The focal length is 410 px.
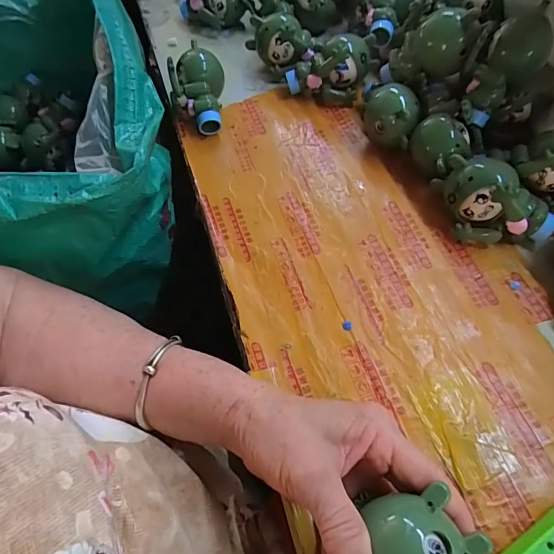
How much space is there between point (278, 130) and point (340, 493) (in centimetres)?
37.9

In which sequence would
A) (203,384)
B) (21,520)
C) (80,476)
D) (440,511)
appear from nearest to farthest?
(21,520) < (80,476) < (440,511) < (203,384)

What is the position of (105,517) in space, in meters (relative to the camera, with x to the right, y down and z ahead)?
(-0.080, 0.111, 0.190)

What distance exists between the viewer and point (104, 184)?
0.301m

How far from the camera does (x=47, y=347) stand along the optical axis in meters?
0.269

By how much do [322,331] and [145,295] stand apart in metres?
0.227

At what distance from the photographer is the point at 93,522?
7.19 inches

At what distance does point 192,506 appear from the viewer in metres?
0.270

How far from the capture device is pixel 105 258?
357mm

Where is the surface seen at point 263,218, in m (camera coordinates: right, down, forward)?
(-0.013, -0.057, 0.401)

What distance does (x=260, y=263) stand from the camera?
377 millimetres

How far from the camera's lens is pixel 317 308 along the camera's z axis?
0.349m

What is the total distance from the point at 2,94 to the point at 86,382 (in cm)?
50.5

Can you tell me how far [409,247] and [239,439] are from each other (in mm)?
232

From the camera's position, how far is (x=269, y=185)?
16.69 inches

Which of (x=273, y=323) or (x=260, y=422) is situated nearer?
(x=260, y=422)

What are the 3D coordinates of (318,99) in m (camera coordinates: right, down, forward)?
(0.049, -0.209, 0.486)

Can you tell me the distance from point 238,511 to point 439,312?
0.222m

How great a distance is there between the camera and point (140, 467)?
0.249m

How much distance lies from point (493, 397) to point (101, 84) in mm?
414

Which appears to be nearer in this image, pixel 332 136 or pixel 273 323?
pixel 273 323

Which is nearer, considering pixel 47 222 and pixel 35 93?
pixel 47 222

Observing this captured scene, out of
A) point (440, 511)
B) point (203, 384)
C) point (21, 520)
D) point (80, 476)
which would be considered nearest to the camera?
point (21, 520)
